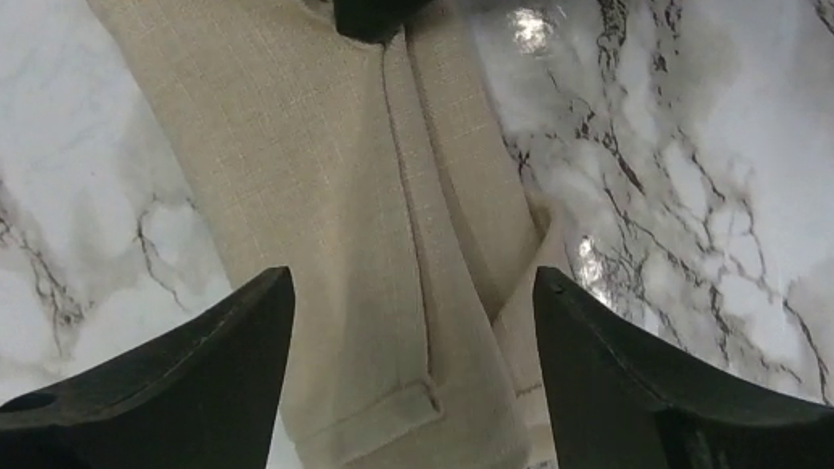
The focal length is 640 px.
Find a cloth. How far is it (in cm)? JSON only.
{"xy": [344, 163], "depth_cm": 17.9}
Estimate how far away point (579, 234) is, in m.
0.191
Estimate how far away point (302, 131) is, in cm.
17.8
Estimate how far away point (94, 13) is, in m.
0.180
